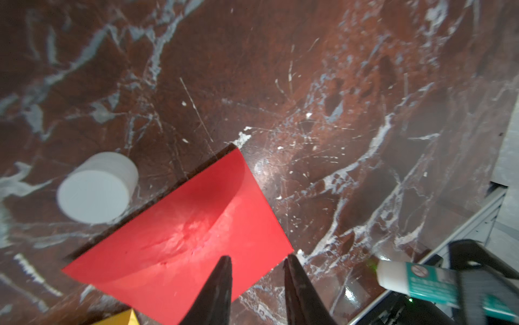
Query: For horizontal centring in the photo, must the white cap at [96, 190] travel left or right?
1. right
2. left
Result: 1
Query: Which horizontal side of the robot's hand does the red paper envelope at [150, 265] occupy in the photo?
1. right
2. left
Result: 2
Query: does moving the white cap at [96, 190] to the red paper envelope at [150, 265] mean bringing it closer to the camera or farther from the camera?
1. farther
2. closer
Result: 1
Query: is the red paper envelope at [150, 265] down or up from the white cap at [96, 190] in the frame
1. down
2. up
Result: 1
